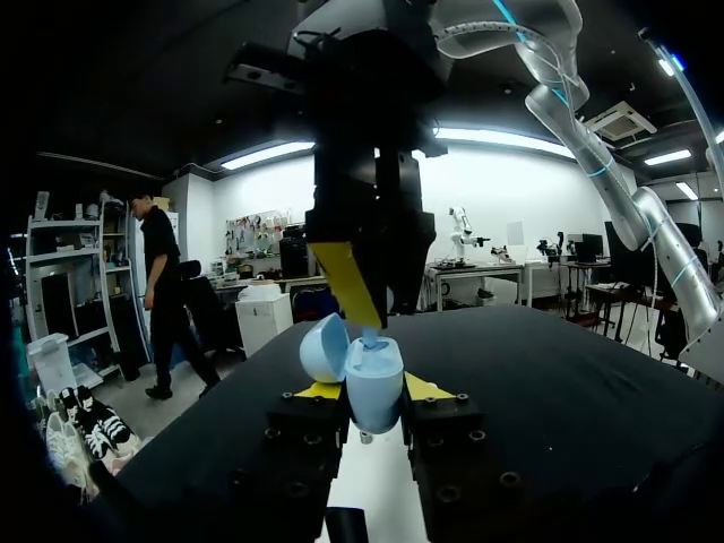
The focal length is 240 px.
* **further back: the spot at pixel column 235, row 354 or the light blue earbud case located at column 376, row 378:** the spot at pixel column 235, row 354
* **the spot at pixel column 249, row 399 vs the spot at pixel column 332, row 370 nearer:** the spot at pixel column 332, row 370
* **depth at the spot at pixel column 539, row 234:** 274.7 cm
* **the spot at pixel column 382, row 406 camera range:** 9.2 cm
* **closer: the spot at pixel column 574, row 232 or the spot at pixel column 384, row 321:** the spot at pixel column 384, row 321
